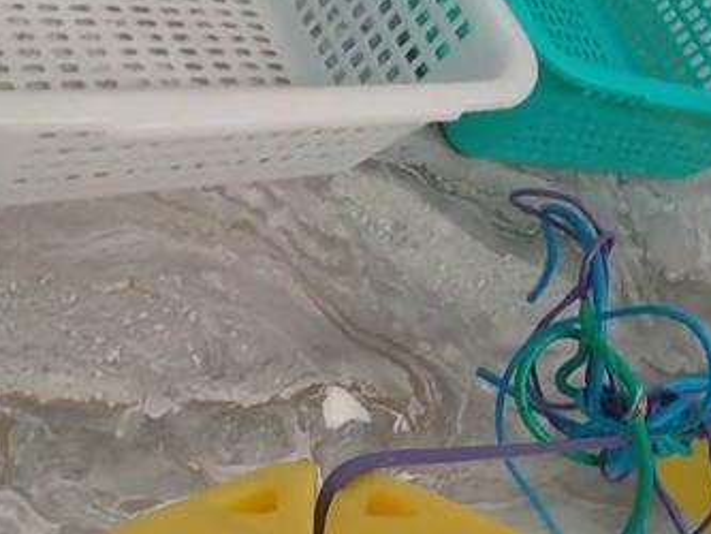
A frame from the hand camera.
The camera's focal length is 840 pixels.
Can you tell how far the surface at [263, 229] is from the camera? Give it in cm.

Approx. 37.8 cm.

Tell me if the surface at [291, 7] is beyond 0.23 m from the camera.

Yes.

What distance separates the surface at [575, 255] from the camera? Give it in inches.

Approx. 18.6 in.

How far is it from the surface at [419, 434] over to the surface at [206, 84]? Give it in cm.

Approx. 19.2 cm.

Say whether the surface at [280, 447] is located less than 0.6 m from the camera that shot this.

Yes.

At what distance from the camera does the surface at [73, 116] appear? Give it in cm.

Approx. 22.9 cm.

